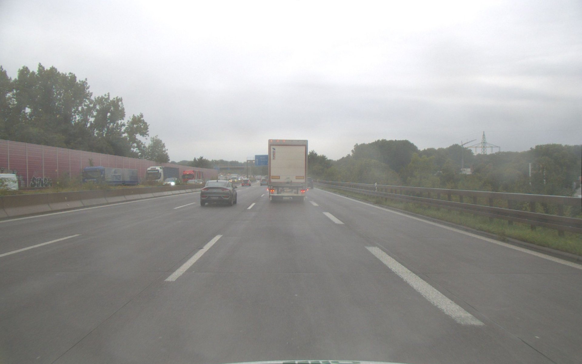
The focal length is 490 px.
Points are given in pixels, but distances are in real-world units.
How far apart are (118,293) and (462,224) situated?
12.7m

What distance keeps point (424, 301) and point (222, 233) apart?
338 inches

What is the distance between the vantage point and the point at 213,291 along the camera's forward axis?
6835 millimetres

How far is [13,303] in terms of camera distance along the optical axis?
605cm

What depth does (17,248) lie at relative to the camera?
35.5 feet

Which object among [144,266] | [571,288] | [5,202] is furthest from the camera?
[5,202]

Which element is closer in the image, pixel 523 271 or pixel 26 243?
pixel 523 271

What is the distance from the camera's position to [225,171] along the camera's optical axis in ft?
101

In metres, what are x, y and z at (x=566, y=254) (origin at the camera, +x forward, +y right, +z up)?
(10.27, 5.68, -1.51)

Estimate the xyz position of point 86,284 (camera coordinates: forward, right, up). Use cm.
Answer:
(723, -309, -148)

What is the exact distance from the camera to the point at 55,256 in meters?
9.73

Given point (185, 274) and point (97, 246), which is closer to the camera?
point (185, 274)

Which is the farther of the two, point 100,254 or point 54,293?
point 100,254

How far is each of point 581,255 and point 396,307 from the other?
604 centimetres

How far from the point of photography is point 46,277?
7.74 metres

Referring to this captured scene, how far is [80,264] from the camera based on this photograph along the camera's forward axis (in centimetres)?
892

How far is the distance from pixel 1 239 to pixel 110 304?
27.0 ft

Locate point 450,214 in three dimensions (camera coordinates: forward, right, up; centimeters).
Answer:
(1892, 598, -129)

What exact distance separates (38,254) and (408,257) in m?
7.59

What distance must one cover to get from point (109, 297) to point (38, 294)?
97 centimetres

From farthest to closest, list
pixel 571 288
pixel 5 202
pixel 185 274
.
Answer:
pixel 5 202 → pixel 185 274 → pixel 571 288

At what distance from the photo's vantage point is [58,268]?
8537 mm

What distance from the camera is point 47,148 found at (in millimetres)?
64621
